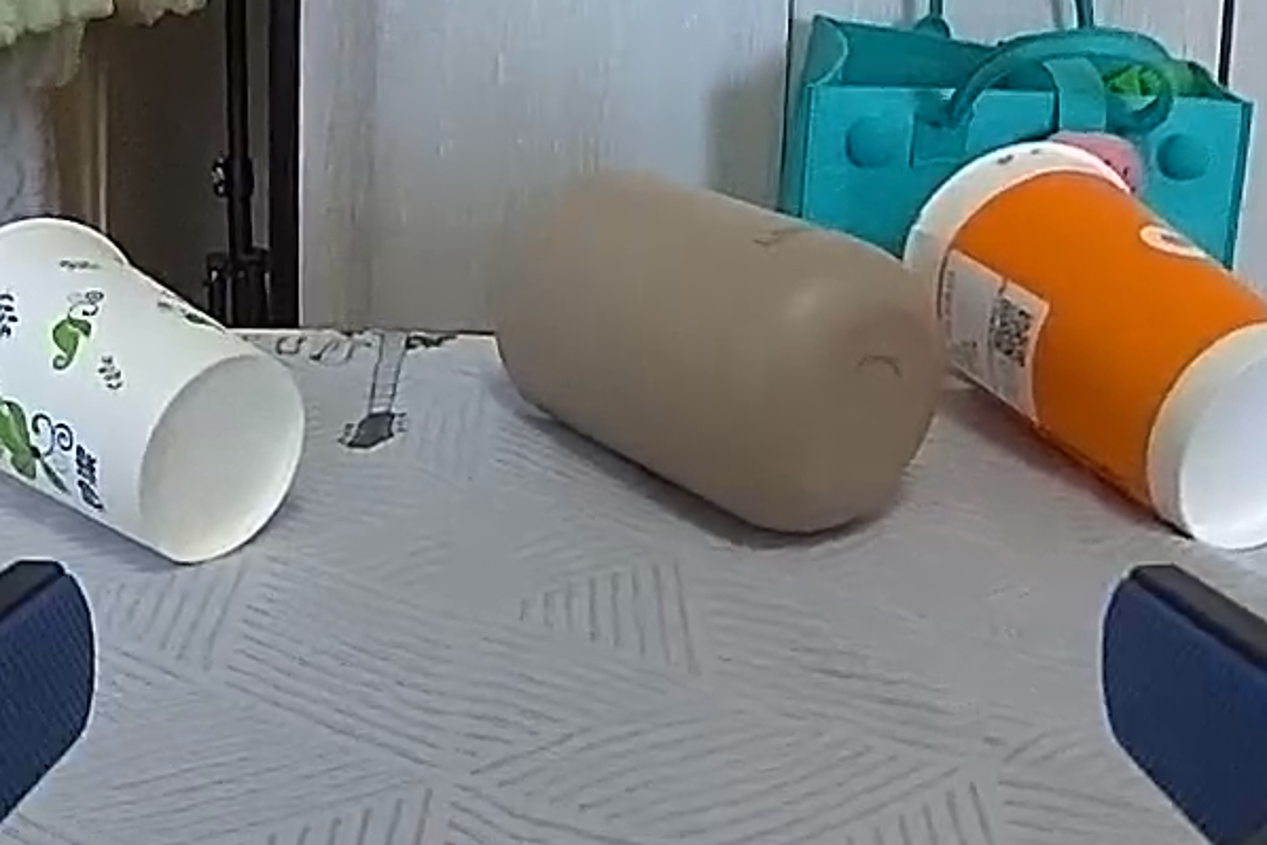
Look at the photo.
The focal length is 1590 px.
[request] How much does the tan bottle seen at <755, 358> measure along its longest side? Use m.
[reply] 0.124m
[request] How about the tan bottle seen at <755, 358>, does it exceed 0.03m across?
[reply] yes
[request] Please tell me the depth of the orange paper cup seen at <1085, 310> as seen from the camera. Use m.
[reply] 0.416m
[request] Find the distance between the teal felt tote seen at <884, 111> and the camera. Use m.
[reply] 0.937m
[request] How far would I have to move to get from the teal felt tote seen at <884, 111> to the orange paper cup seen at <1085, 310> in a straight line? Use m.
[reply] 0.530m
[request] From this vantage point, how far off is the tan bottle seen at <755, 358>? Use m.
[reply] 0.370m
